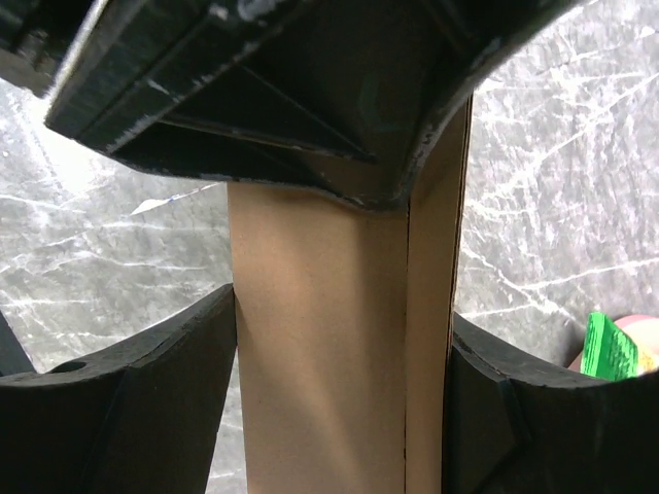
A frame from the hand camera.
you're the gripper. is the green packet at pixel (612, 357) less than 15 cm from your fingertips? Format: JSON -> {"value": false}
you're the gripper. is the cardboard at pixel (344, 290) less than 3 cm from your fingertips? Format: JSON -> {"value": true}
